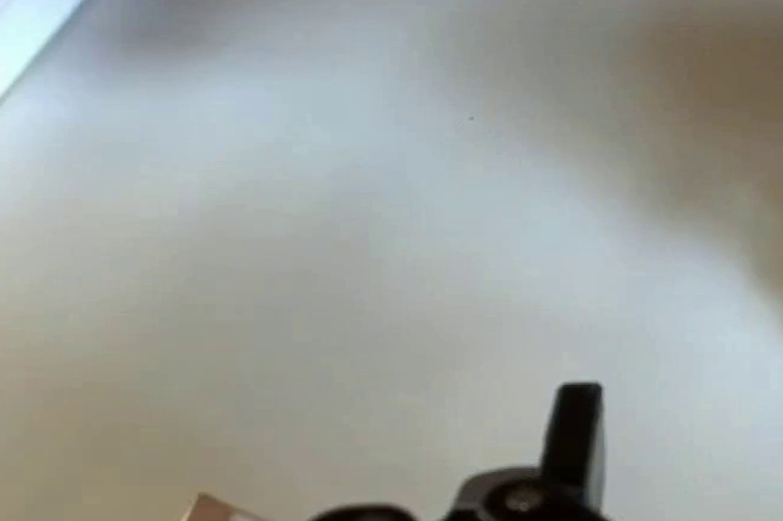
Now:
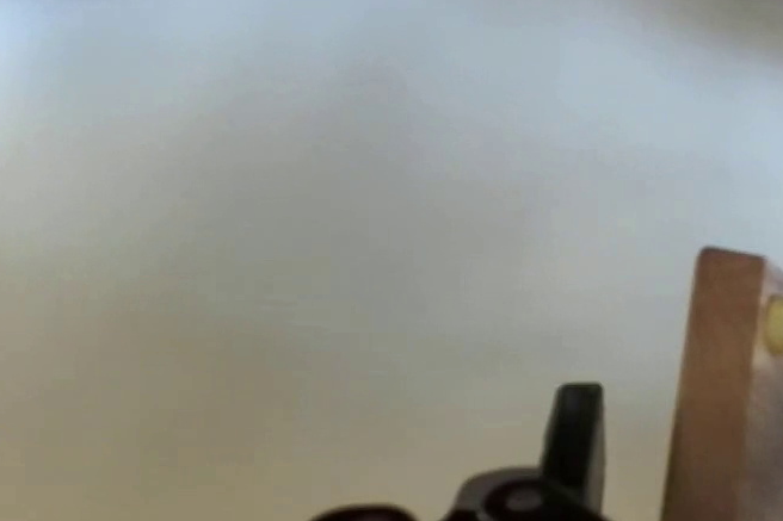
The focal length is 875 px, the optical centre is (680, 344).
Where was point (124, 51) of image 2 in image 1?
[128, 153]
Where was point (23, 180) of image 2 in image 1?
[3, 256]
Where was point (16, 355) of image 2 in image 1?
out of view
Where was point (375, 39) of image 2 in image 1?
[353, 175]
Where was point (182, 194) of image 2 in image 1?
[142, 290]
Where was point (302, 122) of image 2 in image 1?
[269, 239]
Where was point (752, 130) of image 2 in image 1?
[675, 307]
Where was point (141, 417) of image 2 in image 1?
[44, 498]
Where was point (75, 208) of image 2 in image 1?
[43, 288]
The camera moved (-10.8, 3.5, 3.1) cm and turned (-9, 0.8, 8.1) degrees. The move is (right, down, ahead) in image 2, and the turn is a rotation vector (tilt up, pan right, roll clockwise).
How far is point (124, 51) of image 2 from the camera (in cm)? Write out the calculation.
Same point in image 1: (128, 153)
Lens distortion: small
With the camera's turn undone = (128, 153) rotated by (9, -0.8, -8.1) degrees = (55, 87)
Parallax in x = 55 - 124 = -69 px
Pixels from centre = 55 - 680 = -625 px
Depth = (focal length * move right - pixels from centre * move ahead) / parallax = (875 * (-10.8) - (-625) * 3.1) / (-69) = (-9450 - (-1937.5)) / (-69) = -7512.5 / (-69) = 108.9 cm
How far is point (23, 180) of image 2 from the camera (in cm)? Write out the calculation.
Same point in image 1: (3, 256)
Lens distortion: small
With the camera's turn undone = (3, 256) rotated by (9, -0.8, -8.1) degrees = (-46, 214)
Parallax in x = -46 - 23 = -69 px
Pixels from centre = -46 - 680 = -726 px
Depth = (focal length * move right - pixels from centre * move ahead) / parallax = (875 * (-10.8) - (-726) * 3.1) / (-69) = (-9450 - (-2250.6)) / (-69) = -7199.4 / (-69) = 104.3 cm
